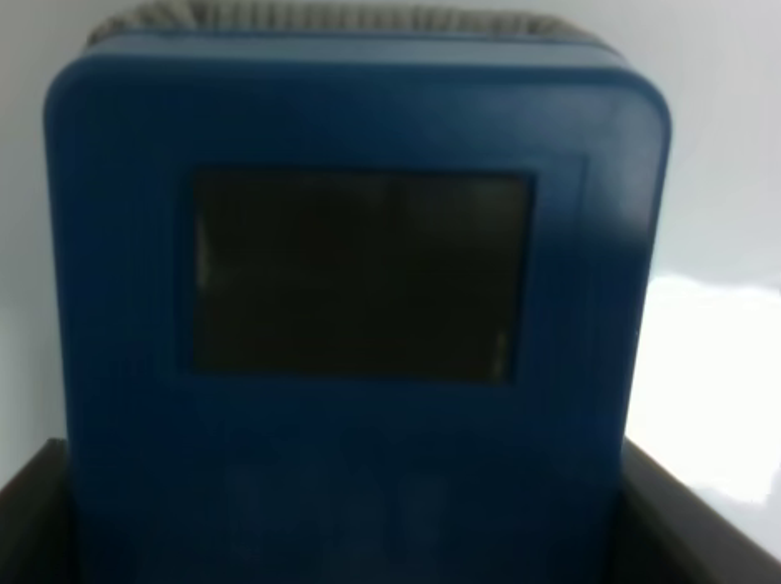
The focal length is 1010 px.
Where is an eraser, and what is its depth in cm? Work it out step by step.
Pixel: (350, 381)
Edges: (62, 344), (636, 344)
Apparent span = 636 − 62 = 574 px
Actual span ≈ 5.8 cm
Distance from the camera = focal length × actual span / apparent span = 1010 × 5.8 / 574 = 10.2 cm
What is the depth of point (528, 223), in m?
0.10
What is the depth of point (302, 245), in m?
0.10
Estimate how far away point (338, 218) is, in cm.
9.9
